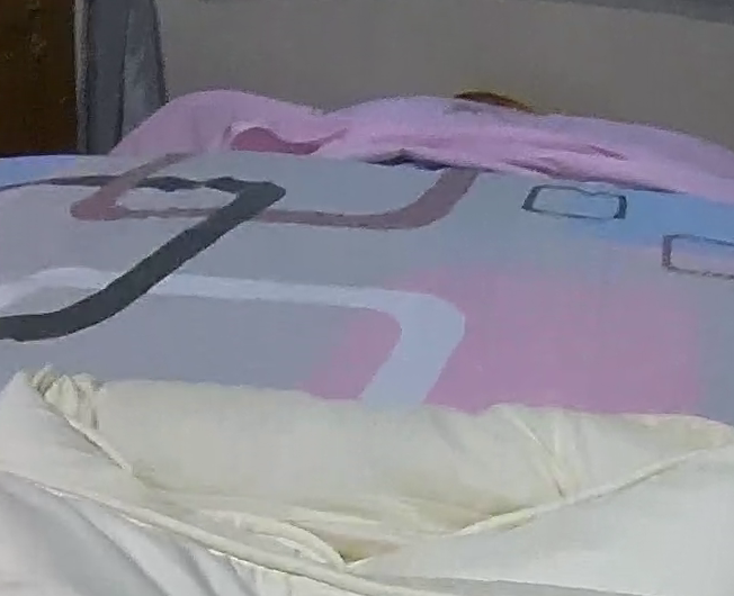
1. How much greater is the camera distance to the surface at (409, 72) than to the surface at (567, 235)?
1.40 m.
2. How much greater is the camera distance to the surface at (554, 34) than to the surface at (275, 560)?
1.65 m.
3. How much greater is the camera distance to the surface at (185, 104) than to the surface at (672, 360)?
0.92 m.
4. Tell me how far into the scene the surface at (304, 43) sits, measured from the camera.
1.91 m.
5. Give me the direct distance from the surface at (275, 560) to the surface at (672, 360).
0.24 m.
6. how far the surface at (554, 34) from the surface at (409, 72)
0.33 m.
